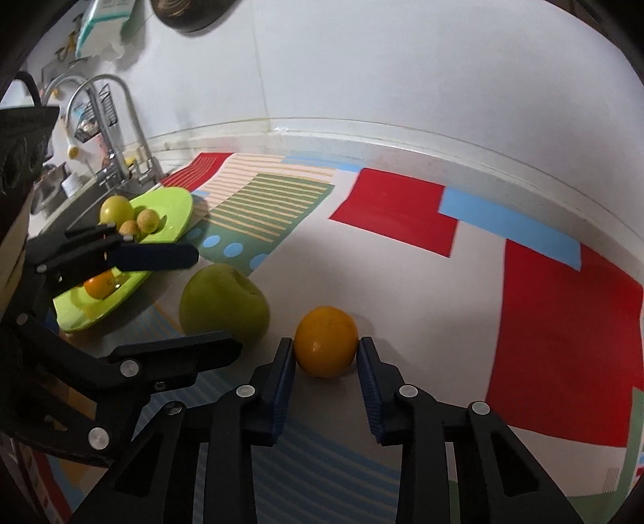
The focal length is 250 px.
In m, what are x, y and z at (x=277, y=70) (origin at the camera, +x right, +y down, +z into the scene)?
(-0.058, -0.249, 0.218)

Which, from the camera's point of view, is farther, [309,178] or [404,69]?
[309,178]

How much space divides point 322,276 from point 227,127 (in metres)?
0.32

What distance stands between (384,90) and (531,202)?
0.18 meters

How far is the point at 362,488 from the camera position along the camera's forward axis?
0.08m

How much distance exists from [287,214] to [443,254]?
0.456 ft

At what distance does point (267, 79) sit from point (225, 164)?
0.14m

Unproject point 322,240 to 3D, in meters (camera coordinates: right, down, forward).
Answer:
(-0.002, -0.029, 0.194)

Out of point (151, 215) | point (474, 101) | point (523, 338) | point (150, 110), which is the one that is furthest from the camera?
point (150, 110)

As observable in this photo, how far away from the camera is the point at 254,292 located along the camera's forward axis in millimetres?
123

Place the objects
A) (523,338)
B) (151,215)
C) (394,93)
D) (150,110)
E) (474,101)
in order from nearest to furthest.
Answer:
(523,338)
(474,101)
(394,93)
(151,215)
(150,110)

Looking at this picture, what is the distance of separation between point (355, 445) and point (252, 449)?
0.05m

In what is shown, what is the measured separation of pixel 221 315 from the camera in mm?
104

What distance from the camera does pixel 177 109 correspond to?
33.5 centimetres

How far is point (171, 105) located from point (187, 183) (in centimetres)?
23.0

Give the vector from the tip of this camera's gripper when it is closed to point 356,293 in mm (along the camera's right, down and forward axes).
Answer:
(18, -26, 30)

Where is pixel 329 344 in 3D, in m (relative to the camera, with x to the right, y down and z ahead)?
(0.002, 0.029, 0.105)

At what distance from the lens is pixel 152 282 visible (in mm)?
179

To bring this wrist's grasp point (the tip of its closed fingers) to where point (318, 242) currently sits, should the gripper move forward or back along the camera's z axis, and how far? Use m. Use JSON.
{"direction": "forward", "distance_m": 0.064}

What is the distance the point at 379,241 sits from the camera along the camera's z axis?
0.618 feet

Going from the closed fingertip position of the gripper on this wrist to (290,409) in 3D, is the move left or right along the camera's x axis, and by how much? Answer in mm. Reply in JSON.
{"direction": "left", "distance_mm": 19}

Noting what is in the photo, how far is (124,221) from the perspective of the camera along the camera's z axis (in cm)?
22.2

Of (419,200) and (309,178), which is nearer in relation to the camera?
(419,200)

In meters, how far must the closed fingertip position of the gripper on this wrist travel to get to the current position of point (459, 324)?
0.08

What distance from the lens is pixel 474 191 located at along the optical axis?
0.20m

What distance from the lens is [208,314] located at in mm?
104

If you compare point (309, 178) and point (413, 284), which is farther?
point (309, 178)
